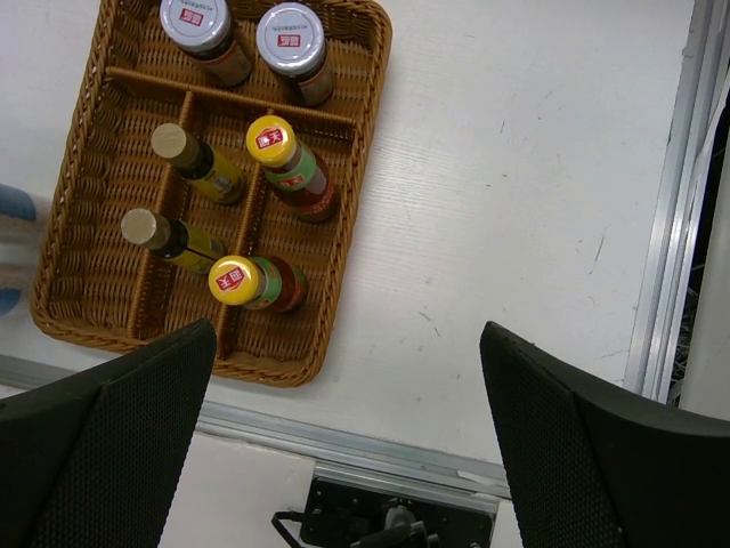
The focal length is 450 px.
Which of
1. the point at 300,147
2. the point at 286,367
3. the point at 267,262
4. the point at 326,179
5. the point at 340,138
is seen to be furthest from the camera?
the point at 340,138

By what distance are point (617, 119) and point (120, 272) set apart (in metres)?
0.580

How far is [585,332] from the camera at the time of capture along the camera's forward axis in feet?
1.608

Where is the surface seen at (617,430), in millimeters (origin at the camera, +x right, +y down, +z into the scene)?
(39, 23, 69)

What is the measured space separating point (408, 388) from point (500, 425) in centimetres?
36.8

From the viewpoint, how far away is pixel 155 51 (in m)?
0.495

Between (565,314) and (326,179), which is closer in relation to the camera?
(326,179)

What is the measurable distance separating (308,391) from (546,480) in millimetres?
413

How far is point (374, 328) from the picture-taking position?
0.491 metres

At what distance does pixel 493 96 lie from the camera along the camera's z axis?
0.500 m

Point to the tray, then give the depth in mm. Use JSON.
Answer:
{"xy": [354, 148], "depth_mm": 438}

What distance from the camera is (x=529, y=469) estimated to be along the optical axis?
10.5 centimetres

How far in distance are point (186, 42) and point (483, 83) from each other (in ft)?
1.021

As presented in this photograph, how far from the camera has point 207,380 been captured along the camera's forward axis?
0.144 meters

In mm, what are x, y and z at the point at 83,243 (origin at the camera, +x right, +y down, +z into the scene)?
(-301, -40, 474)

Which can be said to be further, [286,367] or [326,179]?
[286,367]

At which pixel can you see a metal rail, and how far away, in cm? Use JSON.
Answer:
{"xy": [456, 462], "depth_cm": 48.6}

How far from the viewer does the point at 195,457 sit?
0.481 metres

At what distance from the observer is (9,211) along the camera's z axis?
42.6 centimetres
